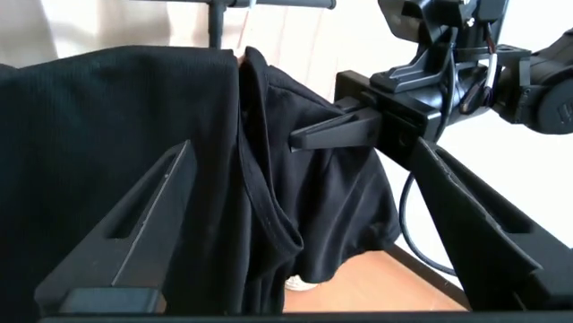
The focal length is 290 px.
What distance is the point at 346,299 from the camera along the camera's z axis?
1.33 metres

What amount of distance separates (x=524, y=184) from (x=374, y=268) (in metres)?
0.76

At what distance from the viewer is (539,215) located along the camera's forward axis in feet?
3.44

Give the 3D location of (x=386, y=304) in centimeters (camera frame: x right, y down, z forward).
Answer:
(47.2, 66.0, 133.1)

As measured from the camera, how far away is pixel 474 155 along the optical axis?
1104 millimetres

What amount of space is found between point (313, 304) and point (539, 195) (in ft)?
3.17

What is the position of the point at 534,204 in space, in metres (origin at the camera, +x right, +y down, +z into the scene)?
(0.911, 0.155, 1.042)

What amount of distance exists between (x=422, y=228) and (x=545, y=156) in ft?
1.83

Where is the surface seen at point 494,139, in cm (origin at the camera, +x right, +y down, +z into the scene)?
(77.0, -8.0, 105.2)

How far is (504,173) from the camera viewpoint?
1.07m

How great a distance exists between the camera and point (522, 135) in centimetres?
100.4

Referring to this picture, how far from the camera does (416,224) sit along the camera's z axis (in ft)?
4.50

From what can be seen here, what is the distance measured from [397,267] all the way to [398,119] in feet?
4.91

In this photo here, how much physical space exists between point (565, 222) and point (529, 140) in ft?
1.05

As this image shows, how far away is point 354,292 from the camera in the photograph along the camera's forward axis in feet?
4.46

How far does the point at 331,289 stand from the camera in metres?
1.35

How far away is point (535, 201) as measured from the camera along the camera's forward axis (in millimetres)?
1039
